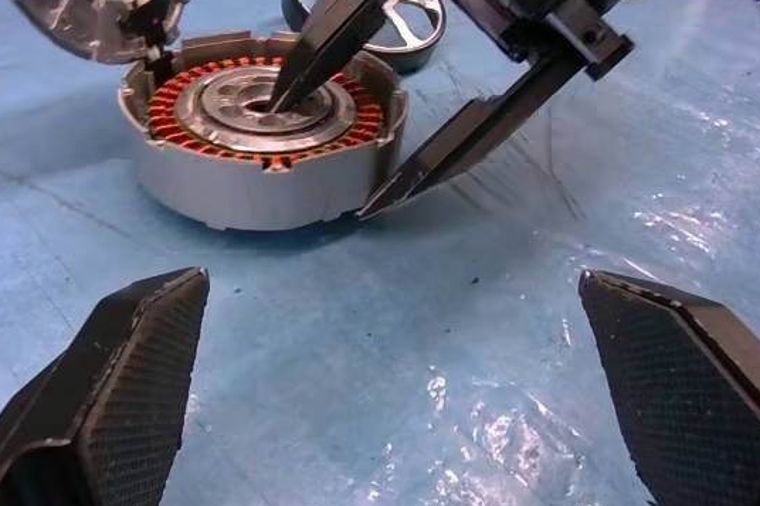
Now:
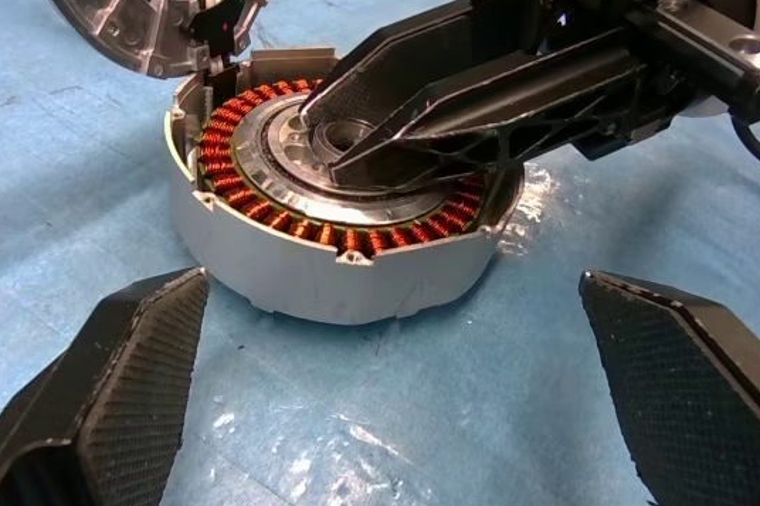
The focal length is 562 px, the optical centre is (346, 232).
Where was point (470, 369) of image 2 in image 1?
hidden
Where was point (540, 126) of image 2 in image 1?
moved
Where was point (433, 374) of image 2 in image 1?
hidden
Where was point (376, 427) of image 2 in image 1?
hidden
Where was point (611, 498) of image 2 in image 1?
out of view
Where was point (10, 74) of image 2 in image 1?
hidden
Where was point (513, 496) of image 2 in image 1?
out of view
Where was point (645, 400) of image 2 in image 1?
on the gripper
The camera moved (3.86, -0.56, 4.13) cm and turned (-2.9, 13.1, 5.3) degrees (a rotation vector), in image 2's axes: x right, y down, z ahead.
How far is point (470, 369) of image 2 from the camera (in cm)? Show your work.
Same point in image 1: hidden, so can't triangulate
Estimated depth ≈ 13.7 cm
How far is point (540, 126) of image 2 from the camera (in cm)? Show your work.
Same point in image 1: it moved, so can't triangulate
Estimated depth ≈ 12.2 cm
